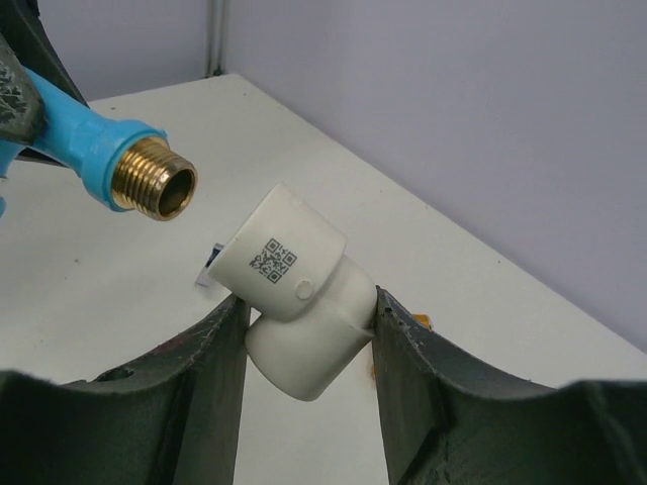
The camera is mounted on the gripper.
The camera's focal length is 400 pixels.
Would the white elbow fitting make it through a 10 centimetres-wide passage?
Yes
